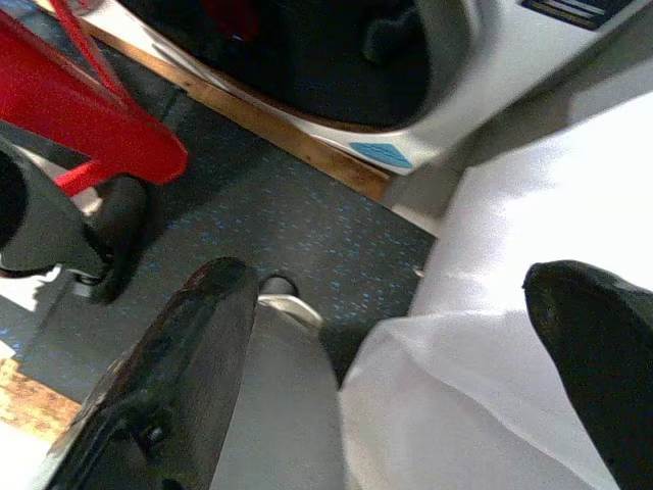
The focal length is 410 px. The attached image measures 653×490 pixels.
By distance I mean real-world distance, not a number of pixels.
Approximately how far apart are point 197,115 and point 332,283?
1.090 ft

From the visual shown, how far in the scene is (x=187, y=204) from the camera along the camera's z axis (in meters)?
0.63

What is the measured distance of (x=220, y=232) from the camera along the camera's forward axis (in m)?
0.63

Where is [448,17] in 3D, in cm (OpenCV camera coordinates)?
(6.8, -12.6, 23.2)

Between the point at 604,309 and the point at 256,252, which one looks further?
the point at 256,252

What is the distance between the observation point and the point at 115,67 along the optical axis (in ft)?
2.09

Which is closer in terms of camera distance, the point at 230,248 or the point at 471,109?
the point at 471,109

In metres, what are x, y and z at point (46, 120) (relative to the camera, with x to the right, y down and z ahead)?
(-0.274, -0.116, 0.396)

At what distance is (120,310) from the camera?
62.0 centimetres

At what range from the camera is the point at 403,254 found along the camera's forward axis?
2.105 ft

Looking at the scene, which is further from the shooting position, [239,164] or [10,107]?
[239,164]

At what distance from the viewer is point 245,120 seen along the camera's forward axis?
0.69 m

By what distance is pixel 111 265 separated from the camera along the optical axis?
0.58m

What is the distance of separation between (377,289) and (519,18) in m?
0.45

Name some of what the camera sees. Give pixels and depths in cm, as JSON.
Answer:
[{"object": "dark floor", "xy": [296, 213], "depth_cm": 63.5}]

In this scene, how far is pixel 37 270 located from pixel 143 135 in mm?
209

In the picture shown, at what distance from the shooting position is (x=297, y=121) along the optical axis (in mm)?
635

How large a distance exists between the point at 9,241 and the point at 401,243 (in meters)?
0.48
